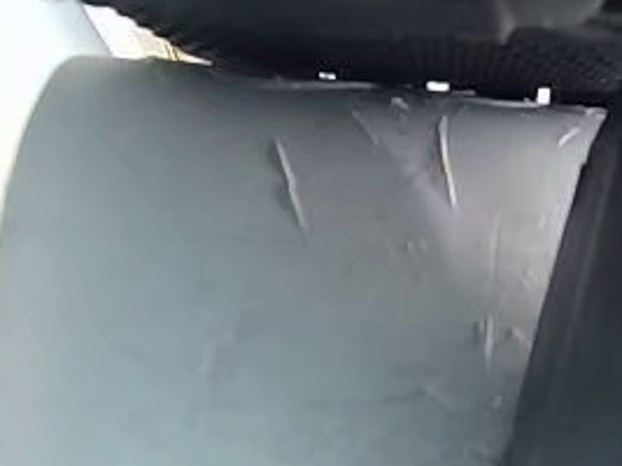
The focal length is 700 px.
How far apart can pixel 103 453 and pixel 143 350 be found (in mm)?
11

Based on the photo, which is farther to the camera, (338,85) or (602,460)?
(338,85)

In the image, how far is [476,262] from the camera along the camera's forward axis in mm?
76

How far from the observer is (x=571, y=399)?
62 millimetres

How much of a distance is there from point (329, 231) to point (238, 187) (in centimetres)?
1.1

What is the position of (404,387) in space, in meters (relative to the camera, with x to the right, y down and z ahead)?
(0.010, 0.017, 0.076)

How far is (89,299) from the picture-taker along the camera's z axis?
0.080 m

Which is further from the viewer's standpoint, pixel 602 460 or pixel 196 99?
pixel 196 99

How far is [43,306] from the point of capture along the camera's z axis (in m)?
0.081

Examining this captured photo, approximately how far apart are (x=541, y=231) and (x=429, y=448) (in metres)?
0.027

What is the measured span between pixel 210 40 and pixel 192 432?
1.63 inches

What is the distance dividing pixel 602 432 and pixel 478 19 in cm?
3.9

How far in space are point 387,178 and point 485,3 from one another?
0.025 m

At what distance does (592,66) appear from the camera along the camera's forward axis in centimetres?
7.5

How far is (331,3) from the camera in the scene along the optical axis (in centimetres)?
6.3

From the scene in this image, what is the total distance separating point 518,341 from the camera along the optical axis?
0.242 feet

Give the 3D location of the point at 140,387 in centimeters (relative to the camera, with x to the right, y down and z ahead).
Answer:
(-1.7, 1.6, 7.9)

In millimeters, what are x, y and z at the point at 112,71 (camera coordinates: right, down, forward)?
(-21, -18, 86)

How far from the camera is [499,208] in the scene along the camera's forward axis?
77mm

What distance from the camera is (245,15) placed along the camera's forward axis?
0.229ft
